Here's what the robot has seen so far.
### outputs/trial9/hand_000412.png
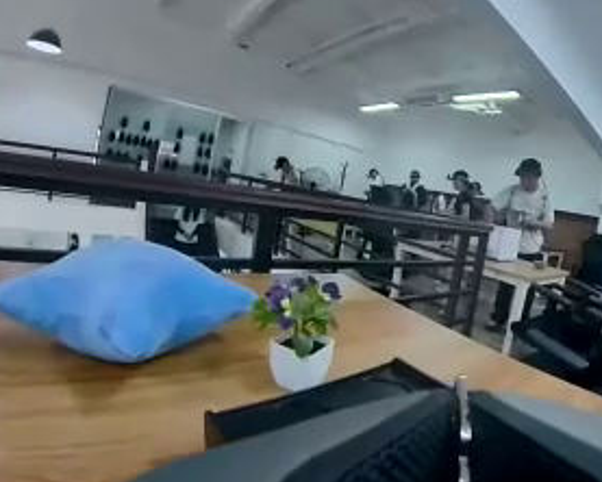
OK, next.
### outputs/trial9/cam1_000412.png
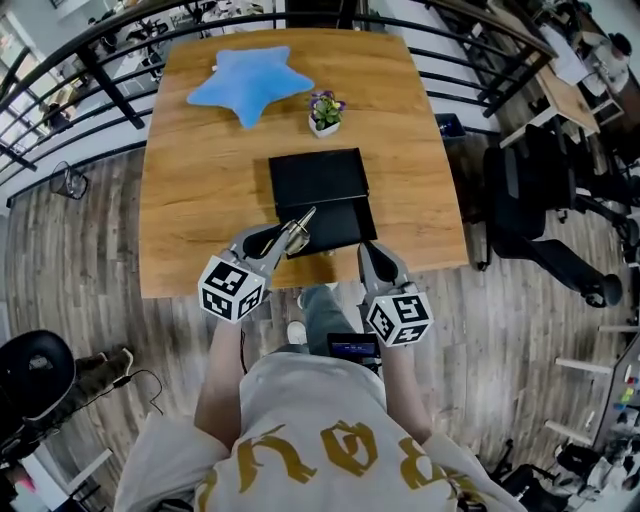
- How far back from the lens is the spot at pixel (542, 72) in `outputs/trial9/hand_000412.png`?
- 5.3 feet.
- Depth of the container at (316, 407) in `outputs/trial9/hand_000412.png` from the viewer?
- 1.1 feet.
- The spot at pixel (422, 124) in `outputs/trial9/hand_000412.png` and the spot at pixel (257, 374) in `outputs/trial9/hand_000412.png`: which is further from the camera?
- The spot at pixel (422, 124) in `outputs/trial9/hand_000412.png`.
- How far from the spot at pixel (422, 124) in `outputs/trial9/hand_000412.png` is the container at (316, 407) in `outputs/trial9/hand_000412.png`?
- 18.7 feet.
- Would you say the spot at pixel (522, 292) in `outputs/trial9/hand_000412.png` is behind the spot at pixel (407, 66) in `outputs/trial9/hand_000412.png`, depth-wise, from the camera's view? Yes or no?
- No.
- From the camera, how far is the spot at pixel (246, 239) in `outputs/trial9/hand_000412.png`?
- 15.5 feet.
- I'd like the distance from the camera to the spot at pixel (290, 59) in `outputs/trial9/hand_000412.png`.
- 19.0 feet.
